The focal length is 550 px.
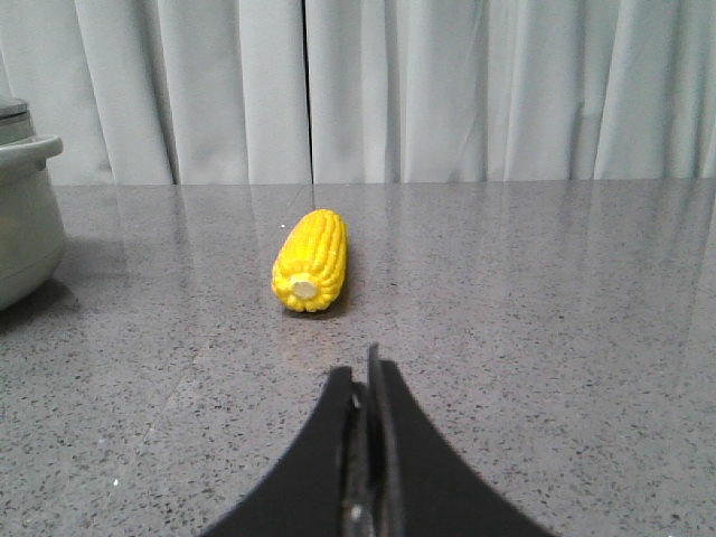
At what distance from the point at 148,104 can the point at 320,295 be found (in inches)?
20.08

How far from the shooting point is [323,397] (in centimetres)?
9.7

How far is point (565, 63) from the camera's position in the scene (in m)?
0.706

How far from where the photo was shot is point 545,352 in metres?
0.335

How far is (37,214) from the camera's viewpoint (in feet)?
1.294

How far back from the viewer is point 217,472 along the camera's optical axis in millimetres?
247

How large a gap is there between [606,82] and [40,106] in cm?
75.5

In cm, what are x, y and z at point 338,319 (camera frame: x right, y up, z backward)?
(-1.1, -4.4, -38.3)

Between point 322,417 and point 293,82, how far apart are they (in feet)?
2.280

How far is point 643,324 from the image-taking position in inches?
14.38

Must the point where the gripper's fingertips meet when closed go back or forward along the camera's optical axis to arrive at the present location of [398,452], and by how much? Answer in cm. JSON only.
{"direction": "back", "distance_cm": 3.7}

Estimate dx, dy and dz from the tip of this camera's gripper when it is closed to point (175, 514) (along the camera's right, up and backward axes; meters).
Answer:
(-0.076, -0.073, -0.109)

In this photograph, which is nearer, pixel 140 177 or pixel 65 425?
pixel 65 425

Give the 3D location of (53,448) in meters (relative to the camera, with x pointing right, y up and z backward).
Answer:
(-0.144, -0.092, -0.266)

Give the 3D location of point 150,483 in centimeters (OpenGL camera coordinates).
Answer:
(-8.9, -9.9, -24.2)

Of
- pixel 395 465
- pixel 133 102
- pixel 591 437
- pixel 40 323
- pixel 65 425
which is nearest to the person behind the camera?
pixel 395 465

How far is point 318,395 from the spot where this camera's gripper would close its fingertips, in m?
0.189

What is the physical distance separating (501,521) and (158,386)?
28.4cm

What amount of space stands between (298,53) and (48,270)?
0.437 m

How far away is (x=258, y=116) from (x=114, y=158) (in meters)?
0.215

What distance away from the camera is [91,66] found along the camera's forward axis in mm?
728

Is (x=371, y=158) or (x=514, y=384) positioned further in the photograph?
(x=371, y=158)

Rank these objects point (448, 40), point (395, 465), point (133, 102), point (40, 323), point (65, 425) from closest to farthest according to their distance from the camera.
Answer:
point (395, 465) < point (65, 425) < point (40, 323) < point (448, 40) < point (133, 102)

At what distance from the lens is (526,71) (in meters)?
0.709

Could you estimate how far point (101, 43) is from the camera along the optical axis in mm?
716

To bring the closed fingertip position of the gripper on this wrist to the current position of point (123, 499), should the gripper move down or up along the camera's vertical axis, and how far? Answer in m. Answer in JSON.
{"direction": "down", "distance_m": 0.071}

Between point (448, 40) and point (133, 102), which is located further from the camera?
point (133, 102)
